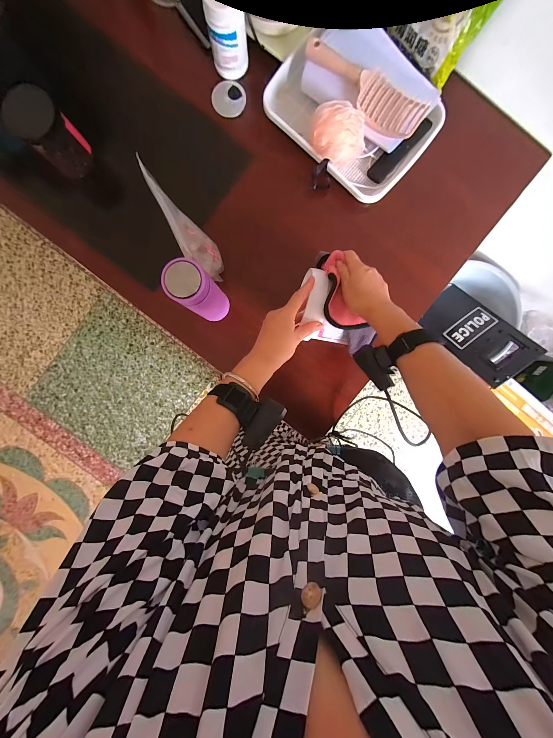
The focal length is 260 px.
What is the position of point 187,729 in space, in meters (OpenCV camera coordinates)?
(-0.044, 0.178, 0.128)

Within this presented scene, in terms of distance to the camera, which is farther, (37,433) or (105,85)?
(37,433)

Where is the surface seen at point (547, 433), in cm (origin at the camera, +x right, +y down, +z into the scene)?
(103.3, 24.6, 98.4)

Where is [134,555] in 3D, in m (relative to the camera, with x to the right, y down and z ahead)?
(-0.110, 0.145, 0.201)

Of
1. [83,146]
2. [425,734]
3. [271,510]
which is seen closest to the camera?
[425,734]

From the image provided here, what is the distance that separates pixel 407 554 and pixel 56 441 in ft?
5.49

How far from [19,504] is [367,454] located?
183.2 cm

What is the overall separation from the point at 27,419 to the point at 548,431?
2311 mm

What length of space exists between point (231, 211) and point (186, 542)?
55.9 centimetres

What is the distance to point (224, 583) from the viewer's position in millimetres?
197

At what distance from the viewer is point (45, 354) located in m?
1.30

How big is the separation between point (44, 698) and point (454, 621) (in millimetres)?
234

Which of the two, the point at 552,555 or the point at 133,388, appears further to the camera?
the point at 133,388

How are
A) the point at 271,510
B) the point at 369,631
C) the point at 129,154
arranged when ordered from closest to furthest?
1. the point at 369,631
2. the point at 271,510
3. the point at 129,154

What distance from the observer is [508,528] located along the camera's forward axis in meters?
0.19

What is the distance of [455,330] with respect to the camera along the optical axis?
91.7 centimetres

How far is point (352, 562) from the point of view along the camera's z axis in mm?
202

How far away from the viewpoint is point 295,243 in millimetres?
577

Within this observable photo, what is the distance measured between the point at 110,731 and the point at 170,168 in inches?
30.90

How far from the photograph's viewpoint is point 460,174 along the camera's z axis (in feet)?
1.73

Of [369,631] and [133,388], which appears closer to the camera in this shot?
[369,631]

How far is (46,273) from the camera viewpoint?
1.26 metres

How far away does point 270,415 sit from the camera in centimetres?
34.5
